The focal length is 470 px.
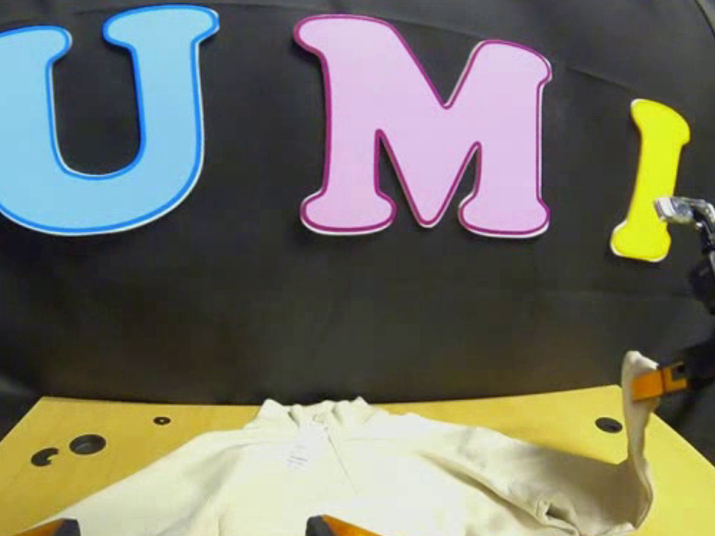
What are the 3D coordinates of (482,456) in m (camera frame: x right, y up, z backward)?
(0.183, -0.264, -0.549)

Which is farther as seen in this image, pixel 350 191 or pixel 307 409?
pixel 307 409

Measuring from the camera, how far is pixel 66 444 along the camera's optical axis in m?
0.482

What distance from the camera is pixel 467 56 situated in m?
0.530

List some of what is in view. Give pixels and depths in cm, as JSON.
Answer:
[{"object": "black cloth wall", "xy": [205, 311], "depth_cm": 57.9}]

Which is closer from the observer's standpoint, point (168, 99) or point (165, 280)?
point (168, 99)

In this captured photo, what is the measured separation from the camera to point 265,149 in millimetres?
518

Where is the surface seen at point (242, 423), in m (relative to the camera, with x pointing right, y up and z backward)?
(-0.158, -0.256, -0.615)

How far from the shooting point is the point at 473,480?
1.651 feet

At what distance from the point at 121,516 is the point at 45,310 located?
1.123ft

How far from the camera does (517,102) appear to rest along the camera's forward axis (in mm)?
560

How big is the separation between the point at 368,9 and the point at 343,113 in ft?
0.538

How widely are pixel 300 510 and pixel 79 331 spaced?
1.347ft

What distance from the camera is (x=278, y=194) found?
0.538 metres

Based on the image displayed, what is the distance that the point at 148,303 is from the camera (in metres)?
0.554

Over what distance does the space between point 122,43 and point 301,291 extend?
0.420 m

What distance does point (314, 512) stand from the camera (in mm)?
426

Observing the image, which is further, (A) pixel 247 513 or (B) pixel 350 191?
(B) pixel 350 191
